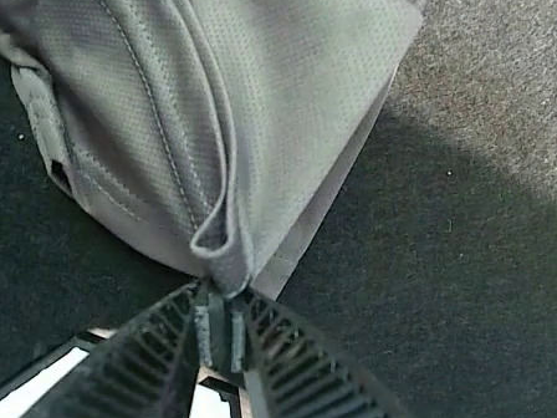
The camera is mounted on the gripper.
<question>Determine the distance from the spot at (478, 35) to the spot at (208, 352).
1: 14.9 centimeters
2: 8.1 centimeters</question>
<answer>1</answer>
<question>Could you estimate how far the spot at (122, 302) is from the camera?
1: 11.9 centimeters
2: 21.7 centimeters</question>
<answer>2</answer>
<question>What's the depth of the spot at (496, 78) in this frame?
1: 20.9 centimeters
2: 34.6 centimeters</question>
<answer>1</answer>
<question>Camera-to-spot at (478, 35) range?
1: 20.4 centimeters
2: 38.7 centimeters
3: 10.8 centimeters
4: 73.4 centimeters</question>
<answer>1</answer>
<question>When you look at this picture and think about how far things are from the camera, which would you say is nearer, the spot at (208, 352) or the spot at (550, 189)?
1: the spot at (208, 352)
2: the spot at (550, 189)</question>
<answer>1</answer>
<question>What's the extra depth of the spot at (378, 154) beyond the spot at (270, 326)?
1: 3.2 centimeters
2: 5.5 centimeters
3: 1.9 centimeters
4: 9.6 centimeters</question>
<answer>4</answer>
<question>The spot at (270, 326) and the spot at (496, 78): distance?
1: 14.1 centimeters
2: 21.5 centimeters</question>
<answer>1</answer>
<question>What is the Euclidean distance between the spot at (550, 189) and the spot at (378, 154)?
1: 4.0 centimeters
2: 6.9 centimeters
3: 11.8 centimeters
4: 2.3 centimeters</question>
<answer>2</answer>
